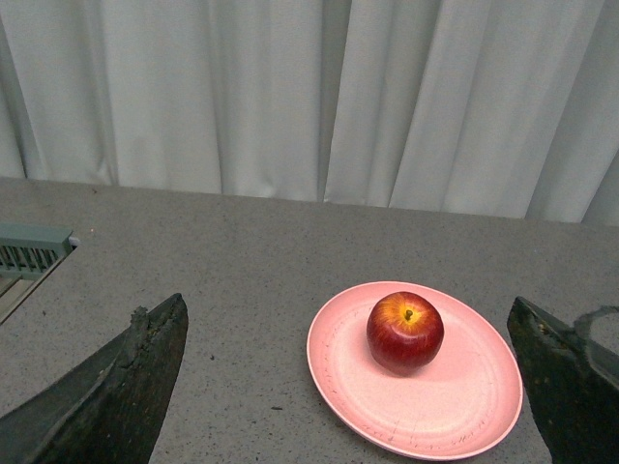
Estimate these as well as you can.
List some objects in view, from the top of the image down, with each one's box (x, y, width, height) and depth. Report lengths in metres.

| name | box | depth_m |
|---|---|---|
| white curtain | [0, 0, 619, 225] | 0.634 |
| green plastic crate | [0, 222, 73, 58] | 0.603 |
| pink plate | [307, 281, 216, 179] | 0.387 |
| red apple | [367, 291, 77, 85] | 0.382 |

